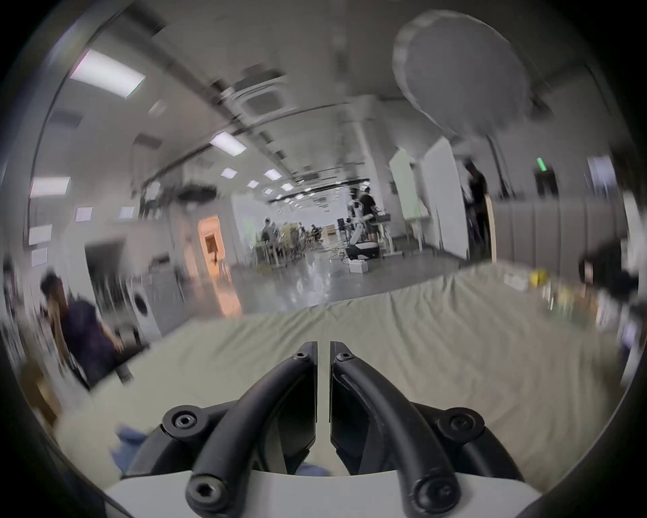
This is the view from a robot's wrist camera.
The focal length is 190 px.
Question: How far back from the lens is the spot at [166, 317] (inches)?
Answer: approx. 70.5 inches

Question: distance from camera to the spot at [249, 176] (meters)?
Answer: approx. 6.546 meters

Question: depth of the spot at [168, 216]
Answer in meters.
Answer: approx. 5.780 meters

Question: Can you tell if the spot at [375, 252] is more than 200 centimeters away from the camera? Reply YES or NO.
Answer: YES

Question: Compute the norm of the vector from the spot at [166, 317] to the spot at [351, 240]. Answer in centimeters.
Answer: approx. 361.1 centimeters

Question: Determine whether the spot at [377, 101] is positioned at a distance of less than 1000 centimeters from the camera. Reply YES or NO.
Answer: YES

